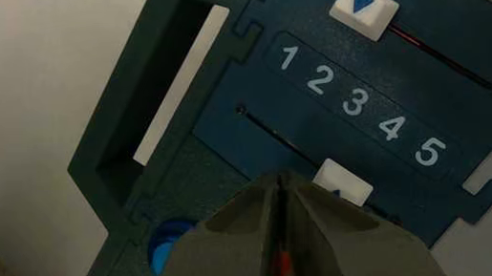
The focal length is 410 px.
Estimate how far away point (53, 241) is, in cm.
33.0
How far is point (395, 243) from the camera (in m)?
0.079
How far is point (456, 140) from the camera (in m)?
0.133
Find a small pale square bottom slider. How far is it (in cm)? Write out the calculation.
Pixel: (345, 180)
Edge pixels: (319, 168), (367, 200)
Size in the image = √((367 - 319)² + (200 - 168)²) = 58 px
Physical size ≈ 1.9 cm
Depth = focal length × physical size / size in the image = 410 × 1.9 / 58 = 13.4 cm
